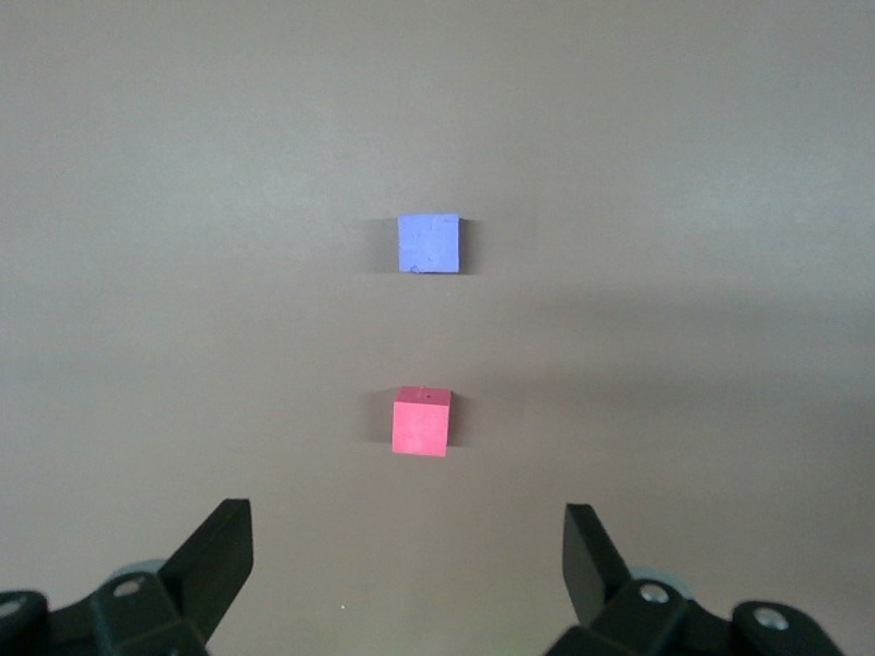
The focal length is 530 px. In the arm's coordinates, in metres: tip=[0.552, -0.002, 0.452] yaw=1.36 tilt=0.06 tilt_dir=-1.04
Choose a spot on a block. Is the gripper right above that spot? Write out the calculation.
Block: pixel (420, 416)
Going straight down, the gripper lands at: (451, 336)
Error right in the picture ≈ -0.034 m
Error up in the picture ≈ -0.080 m
Picture right, in the arm's axes = (cos(yaw), sin(yaw)) = (cos(1.36), sin(1.36)) = (0.209, 0.978)
Picture up, in the arm's axes = (-sin(yaw), cos(yaw)) = (-0.978, 0.209)
Move = error right * picture right + error up * picture up = -0.034 * (0.209, 0.978) + (-0.080) * (-0.978, 0.209) = (0.071, -0.050) m
Target = tip + move = (0.552, -0.002) + (0.071, -0.050) = (0.623, -0.052) m
Distance to move = sqrt(0.071^2 + (-0.050)^2) = 0.087 m
Lined up (within 0.02 m)? 0.087 >= 0.02, so no
